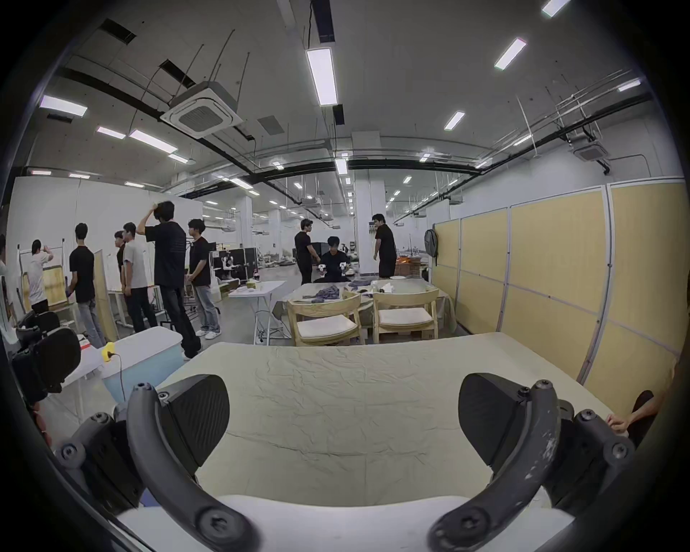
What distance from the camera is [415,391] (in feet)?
2.393

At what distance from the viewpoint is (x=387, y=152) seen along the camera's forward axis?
21.402ft

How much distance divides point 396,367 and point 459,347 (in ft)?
1.407

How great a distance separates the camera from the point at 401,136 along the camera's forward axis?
650.4 centimetres

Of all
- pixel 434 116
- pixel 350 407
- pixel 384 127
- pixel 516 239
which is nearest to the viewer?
pixel 350 407

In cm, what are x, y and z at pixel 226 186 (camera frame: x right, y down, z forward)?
(-431.1, -327.1, 616.8)

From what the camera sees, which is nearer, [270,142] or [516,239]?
[516,239]

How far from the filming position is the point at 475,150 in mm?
6491

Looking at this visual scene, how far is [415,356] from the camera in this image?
3.300ft

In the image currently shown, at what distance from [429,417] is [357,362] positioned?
1.626 ft

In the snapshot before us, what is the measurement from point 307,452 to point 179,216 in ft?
23.268

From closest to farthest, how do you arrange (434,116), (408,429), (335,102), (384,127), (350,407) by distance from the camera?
(408,429)
(350,407)
(335,102)
(434,116)
(384,127)

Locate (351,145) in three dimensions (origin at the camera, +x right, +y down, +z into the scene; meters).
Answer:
(0.226, -4.993, 6.748)

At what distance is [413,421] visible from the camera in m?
0.571

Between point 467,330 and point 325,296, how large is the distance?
177.9cm

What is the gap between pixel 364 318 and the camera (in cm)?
211.8

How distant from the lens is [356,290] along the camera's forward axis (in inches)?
96.42

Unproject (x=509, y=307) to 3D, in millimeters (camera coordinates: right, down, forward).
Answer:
(1414, 269, 1372)

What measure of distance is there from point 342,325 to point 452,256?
1.891 m

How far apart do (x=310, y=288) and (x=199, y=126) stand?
10.916 ft

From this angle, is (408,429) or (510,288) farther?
(510,288)

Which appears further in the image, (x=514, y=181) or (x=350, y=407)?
(x=514, y=181)

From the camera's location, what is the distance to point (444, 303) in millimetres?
2095
